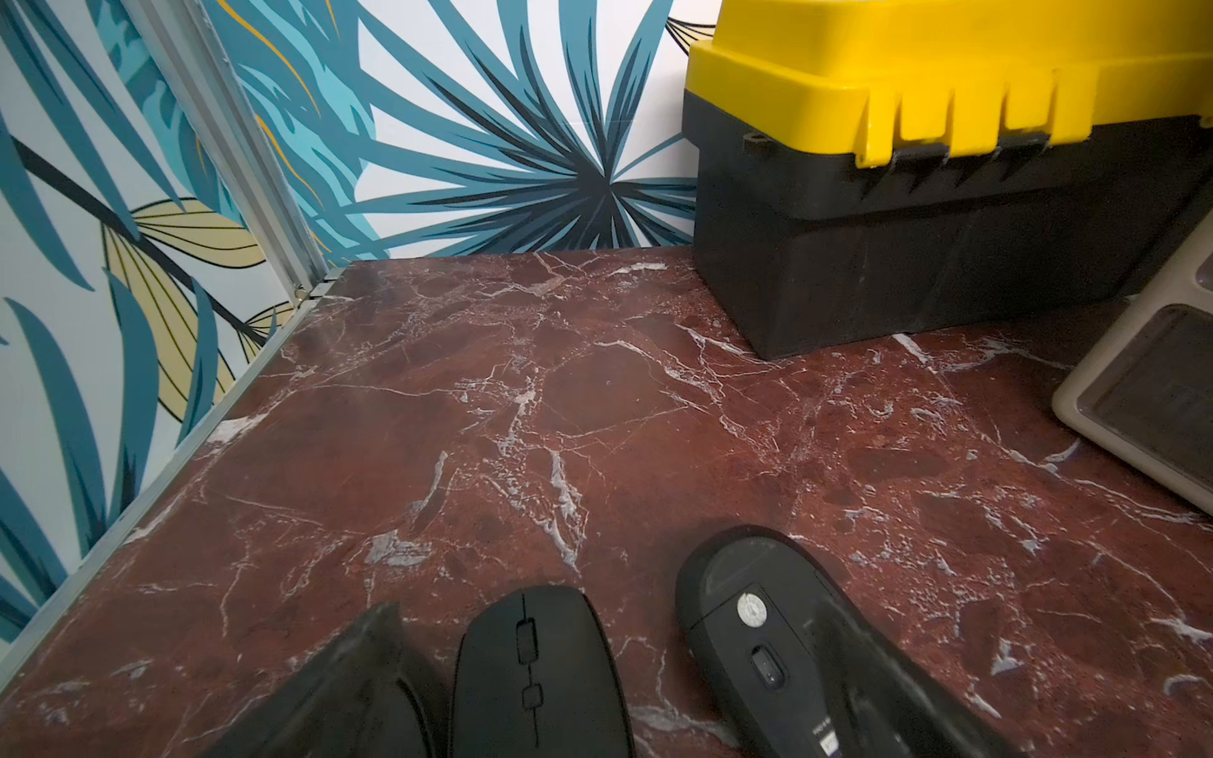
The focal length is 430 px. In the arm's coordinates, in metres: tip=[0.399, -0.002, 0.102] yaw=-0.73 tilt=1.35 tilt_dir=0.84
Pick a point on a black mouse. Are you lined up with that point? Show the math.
Black mouse: pixel (537, 701)
Spot straight below the gripper: (607, 710)
Error right in the picture ≈ -0.024 m
Error up in the picture ≈ 0.003 m
Picture right, in the arm's axes = (cos(yaw), sin(yaw)) = (cos(-0.73), sin(-0.73)) = (0.745, -0.667)
Picture up, in the arm's axes = (-sin(yaw), cos(yaw)) = (0.667, 0.745)
Move = error right × picture right + error up × picture up = -0.024 × (0.745, -0.667) + 0.003 × (0.667, 0.745) = (-0.016, 0.018) m
Target = tip + move = (0.399, -0.002) + (-0.016, 0.018) = (0.383, 0.016) m
Length of the move = √((-0.016)² + 0.018²) = 0.024 m
Lined up (within 0.02 m)? 0.024 ≥ 0.02, so no
